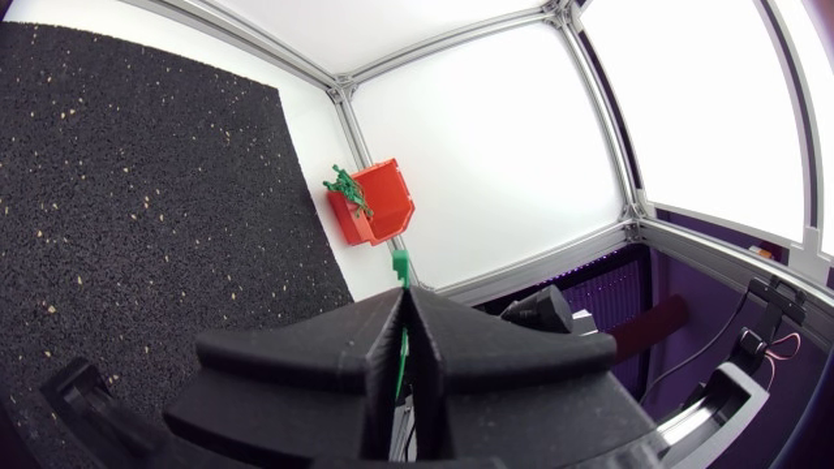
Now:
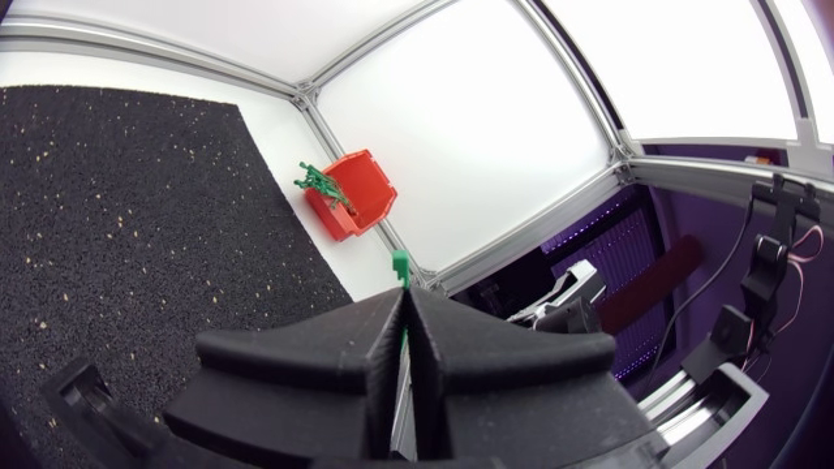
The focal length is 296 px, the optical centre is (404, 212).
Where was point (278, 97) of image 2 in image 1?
[315, 85]
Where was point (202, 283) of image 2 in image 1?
[223, 277]
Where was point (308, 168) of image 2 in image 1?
[340, 172]
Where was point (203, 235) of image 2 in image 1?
[230, 226]
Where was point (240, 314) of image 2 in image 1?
[255, 313]
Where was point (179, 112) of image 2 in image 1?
[220, 88]
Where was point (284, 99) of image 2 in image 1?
[321, 89]
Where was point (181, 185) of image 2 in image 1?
[214, 169]
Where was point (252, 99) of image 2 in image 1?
[290, 84]
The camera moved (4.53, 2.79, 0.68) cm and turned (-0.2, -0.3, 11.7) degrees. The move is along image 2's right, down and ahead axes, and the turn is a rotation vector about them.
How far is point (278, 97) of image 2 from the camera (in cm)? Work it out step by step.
Match in image 1: (315, 85)
Lens distortion: too large to triangulate
Depth ~ 72.0 cm
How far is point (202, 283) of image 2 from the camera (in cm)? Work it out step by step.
Match in image 1: (223, 277)
Lens distortion: too large to triangulate
Depth ~ 25.3 cm
